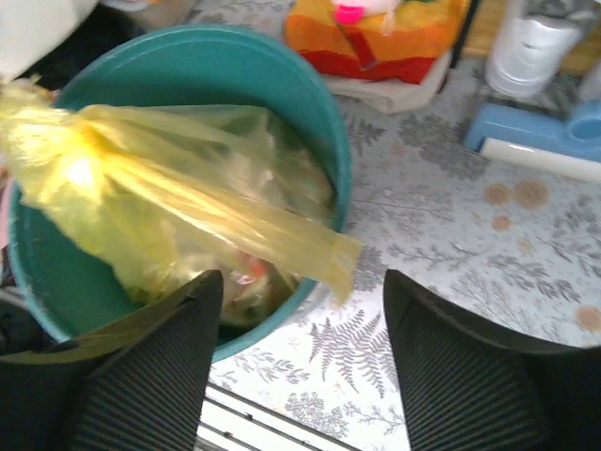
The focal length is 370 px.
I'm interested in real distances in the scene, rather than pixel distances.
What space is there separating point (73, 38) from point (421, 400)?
0.67 meters

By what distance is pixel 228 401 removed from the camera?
47.3 centimetres

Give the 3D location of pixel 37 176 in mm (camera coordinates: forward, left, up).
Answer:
(221, 163, 34)

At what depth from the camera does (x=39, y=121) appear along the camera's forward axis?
21.0 cm

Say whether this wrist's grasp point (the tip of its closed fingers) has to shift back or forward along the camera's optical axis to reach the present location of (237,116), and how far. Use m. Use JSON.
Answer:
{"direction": "forward", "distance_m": 0.150}

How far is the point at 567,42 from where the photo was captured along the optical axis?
36.7 centimetres

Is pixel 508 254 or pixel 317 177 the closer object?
pixel 317 177

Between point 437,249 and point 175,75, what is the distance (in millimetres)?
357

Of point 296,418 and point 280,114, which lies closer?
point 280,114

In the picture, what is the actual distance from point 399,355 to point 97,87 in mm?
301

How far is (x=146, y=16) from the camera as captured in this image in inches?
21.50

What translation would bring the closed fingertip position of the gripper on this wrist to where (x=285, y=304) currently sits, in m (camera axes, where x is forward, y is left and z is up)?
(0.058, 0.010, -0.024)

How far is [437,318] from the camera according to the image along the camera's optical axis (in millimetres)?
90

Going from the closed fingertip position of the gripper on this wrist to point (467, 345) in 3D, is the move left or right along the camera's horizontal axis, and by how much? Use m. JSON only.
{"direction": "right", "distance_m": 0.034}

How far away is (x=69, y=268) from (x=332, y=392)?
0.33 metres

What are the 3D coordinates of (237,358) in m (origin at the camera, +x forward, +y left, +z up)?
(0.486, 0.087, -0.170)

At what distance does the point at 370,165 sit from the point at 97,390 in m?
0.48

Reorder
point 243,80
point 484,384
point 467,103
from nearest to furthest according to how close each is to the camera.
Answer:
1. point 484,384
2. point 243,80
3. point 467,103

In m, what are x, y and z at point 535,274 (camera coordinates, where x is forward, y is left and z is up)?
(0.436, -0.282, -0.053)

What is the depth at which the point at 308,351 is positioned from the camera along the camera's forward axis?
47.2 cm

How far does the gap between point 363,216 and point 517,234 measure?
192 mm

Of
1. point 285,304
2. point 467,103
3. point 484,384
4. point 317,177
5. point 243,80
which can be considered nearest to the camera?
point 484,384

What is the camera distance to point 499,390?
0.06 m

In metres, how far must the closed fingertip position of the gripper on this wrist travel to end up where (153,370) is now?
0.08

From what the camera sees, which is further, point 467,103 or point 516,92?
point 467,103

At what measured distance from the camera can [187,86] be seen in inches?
12.29

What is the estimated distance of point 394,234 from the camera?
48.2 centimetres
